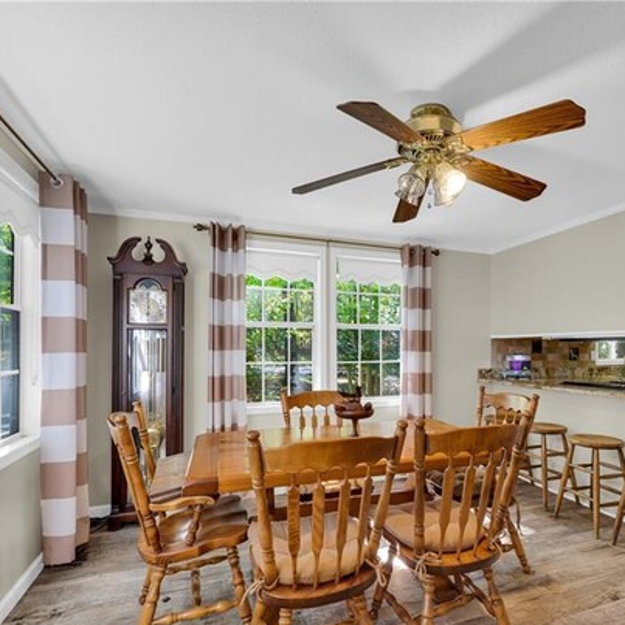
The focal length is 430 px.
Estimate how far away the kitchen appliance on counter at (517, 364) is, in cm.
458.2
